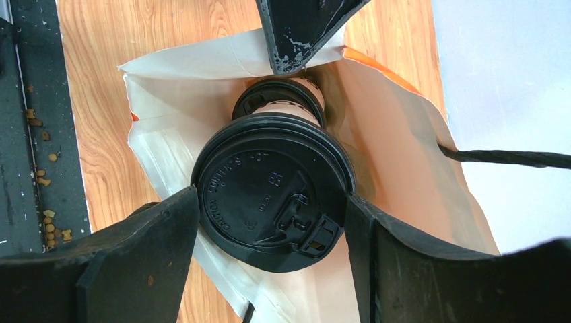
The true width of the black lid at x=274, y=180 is 7.7 centimeters.
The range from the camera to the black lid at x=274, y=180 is 13.8 centimeters.
